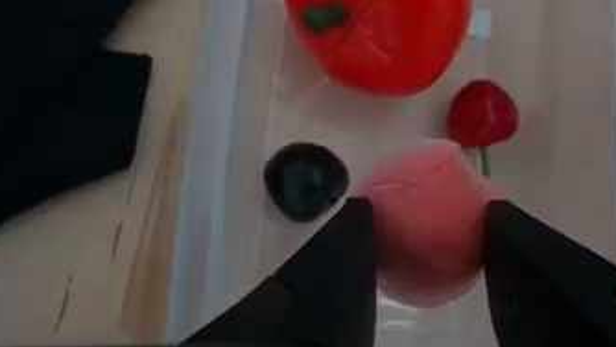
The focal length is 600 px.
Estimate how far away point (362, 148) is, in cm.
20.7
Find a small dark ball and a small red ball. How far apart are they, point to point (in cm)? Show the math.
Small dark ball: pixel (305, 178), depth ~ 18.5 cm
Small red ball: pixel (484, 113), depth ~ 20.1 cm
Offset in the image plane ~ 6.2 cm
Depth offset = 20.1 - 18.5 = 1.6 cm
Straight-line distance = sqrt(offset in the image plane**2 + depth offset**2) = sqrt(6.2**2 + 1.6**2) = 6.4 cm
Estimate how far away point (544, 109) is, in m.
0.234
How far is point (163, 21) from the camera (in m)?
0.196
